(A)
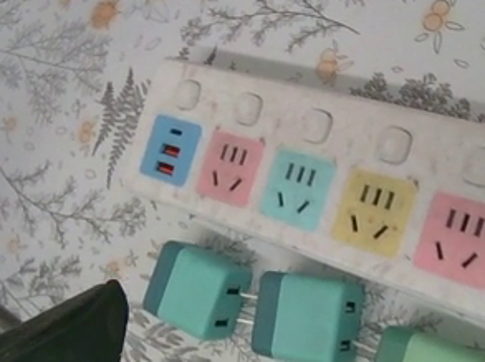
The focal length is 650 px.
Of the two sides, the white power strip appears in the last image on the right.
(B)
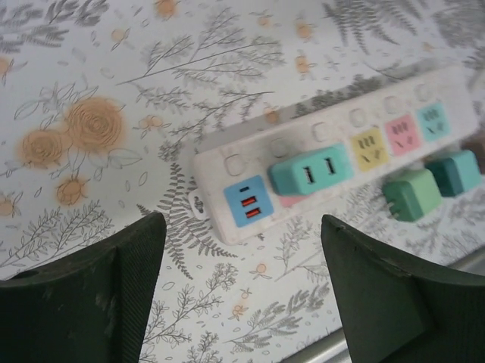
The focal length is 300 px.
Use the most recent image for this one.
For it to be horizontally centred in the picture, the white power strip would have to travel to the left.
